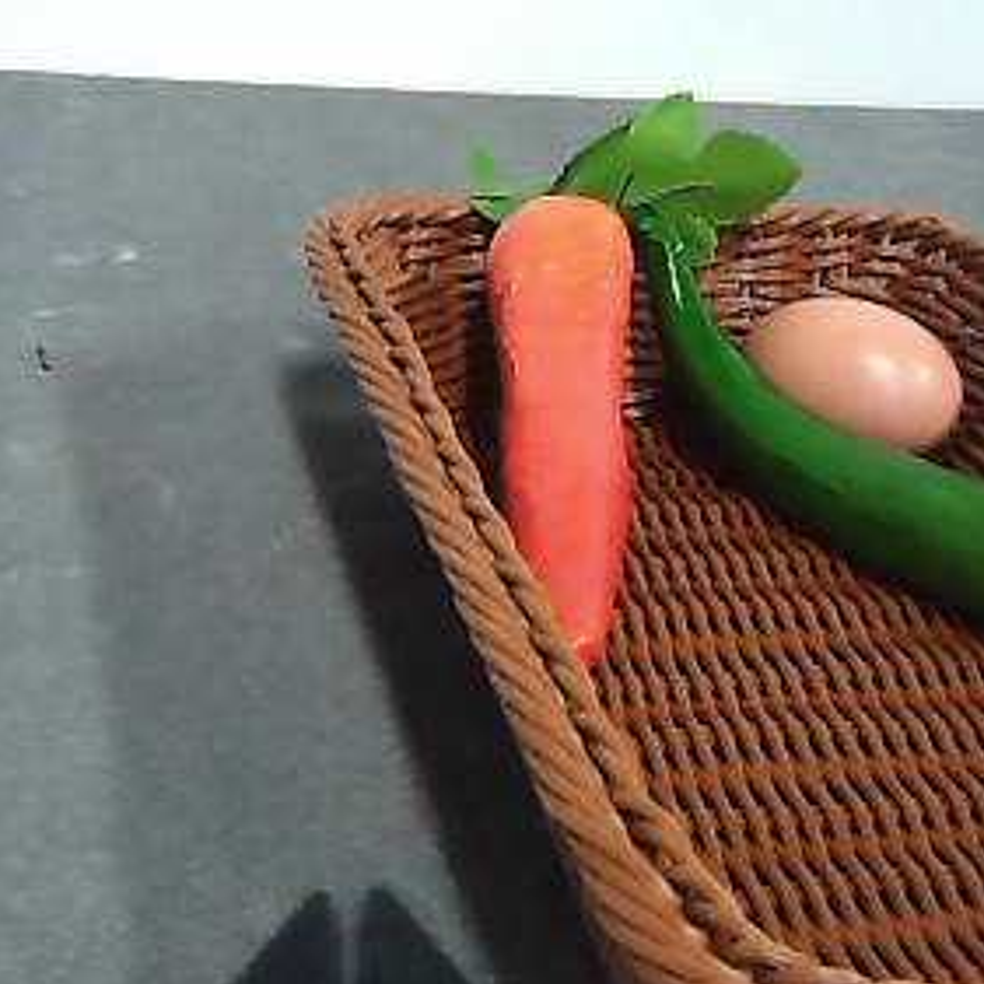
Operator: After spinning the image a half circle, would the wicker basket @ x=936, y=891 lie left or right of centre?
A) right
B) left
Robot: B) left
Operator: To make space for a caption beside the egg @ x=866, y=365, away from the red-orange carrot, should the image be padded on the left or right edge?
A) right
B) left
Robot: A) right
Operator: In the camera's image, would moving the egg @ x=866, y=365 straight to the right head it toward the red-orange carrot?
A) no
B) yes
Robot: A) no
